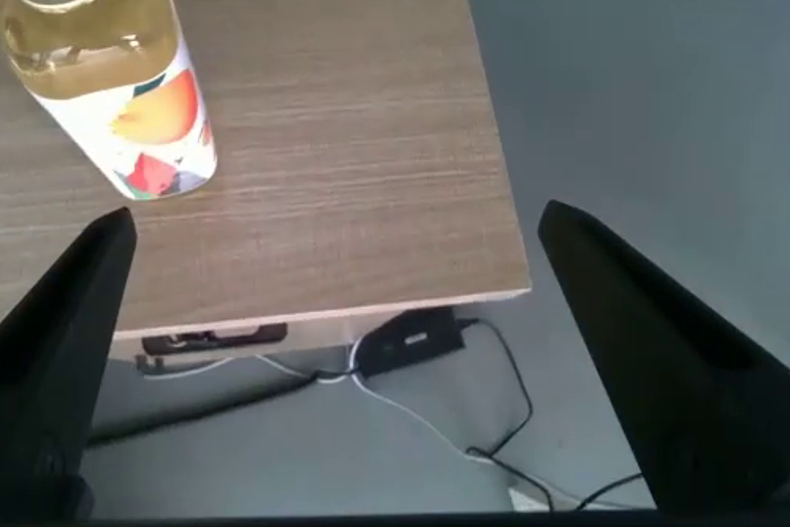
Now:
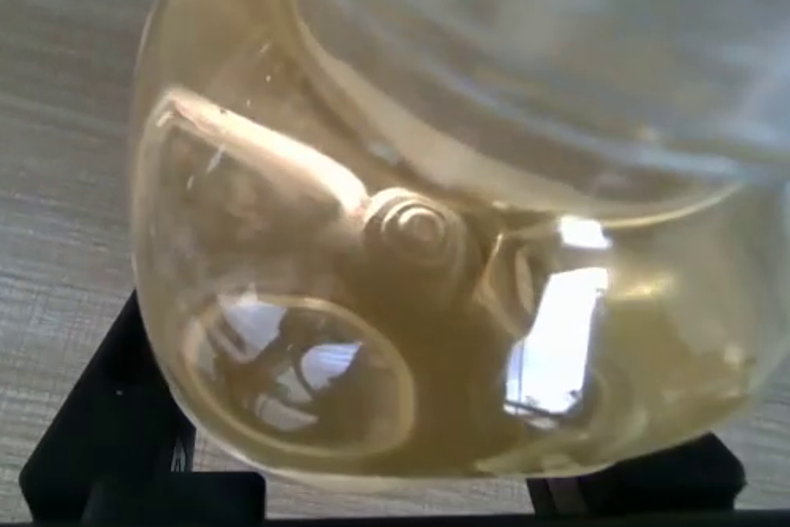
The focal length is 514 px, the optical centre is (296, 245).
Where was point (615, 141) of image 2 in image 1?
out of view
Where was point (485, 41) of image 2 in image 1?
out of view
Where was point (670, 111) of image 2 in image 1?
out of view
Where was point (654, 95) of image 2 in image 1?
out of view
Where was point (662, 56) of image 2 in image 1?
out of view
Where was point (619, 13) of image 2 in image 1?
out of view
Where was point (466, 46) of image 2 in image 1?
out of view
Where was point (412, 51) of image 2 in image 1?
out of view
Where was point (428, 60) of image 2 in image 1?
out of view
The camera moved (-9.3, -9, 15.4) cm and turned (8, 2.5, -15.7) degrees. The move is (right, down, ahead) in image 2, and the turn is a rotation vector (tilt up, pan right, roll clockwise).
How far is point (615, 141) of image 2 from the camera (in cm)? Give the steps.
In image 1: out of view, so can't triangulate
Depth by eye ≈ 20.8 cm
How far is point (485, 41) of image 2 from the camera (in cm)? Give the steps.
In image 1: out of view, so can't triangulate
Depth by eye ≈ 21.7 cm
